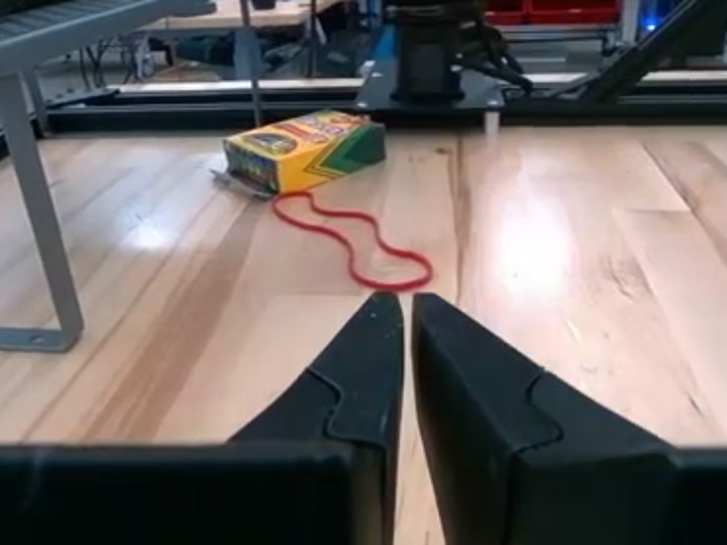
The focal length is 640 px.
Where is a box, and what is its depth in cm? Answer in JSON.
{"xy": [294, 153], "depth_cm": 43.2}
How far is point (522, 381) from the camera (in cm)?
7.2
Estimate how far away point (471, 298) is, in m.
0.308
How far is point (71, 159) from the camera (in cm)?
53.2
